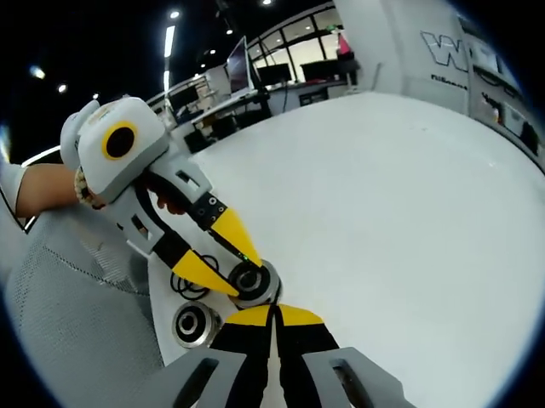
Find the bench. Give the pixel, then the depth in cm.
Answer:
(383, 213), 15.9 cm

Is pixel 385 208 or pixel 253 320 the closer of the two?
pixel 253 320

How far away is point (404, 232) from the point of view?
0.136 m

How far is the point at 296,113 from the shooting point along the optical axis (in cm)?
55.6

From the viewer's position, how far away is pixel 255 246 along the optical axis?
17.5 centimetres

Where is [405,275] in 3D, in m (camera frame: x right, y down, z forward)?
(0.104, 0.048, 0.109)

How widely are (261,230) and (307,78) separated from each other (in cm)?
321.2

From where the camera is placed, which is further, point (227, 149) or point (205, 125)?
point (205, 125)

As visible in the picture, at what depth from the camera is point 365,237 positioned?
14.7 centimetres

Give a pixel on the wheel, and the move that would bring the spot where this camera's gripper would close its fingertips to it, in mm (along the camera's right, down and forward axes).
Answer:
[253,283], offset (-20, -12, -2)

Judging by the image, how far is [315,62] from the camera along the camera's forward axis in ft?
6.878

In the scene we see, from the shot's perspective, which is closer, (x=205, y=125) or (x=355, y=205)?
(x=355, y=205)

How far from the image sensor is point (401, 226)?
0.465ft

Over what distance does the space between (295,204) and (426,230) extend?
0.147 metres

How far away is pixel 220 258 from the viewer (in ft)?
0.574

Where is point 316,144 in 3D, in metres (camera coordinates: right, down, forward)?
(0.078, -0.134, 0.315)

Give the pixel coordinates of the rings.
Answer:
(189, 285)

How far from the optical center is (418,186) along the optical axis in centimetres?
17.0

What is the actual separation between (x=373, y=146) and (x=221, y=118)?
3354 millimetres

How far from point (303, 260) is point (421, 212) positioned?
5.39 inches
